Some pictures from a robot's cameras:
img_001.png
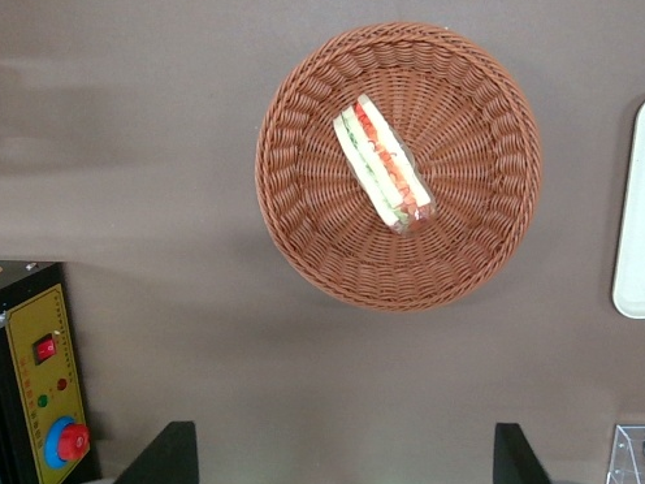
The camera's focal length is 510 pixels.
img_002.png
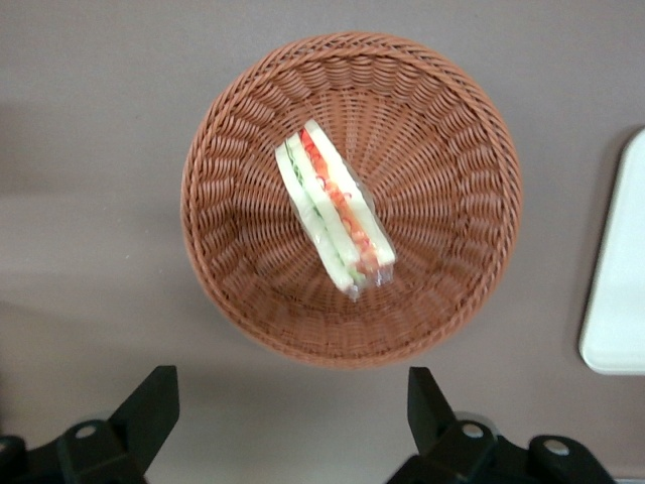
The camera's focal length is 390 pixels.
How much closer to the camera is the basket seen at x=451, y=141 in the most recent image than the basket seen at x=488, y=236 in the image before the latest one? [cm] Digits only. 20.4
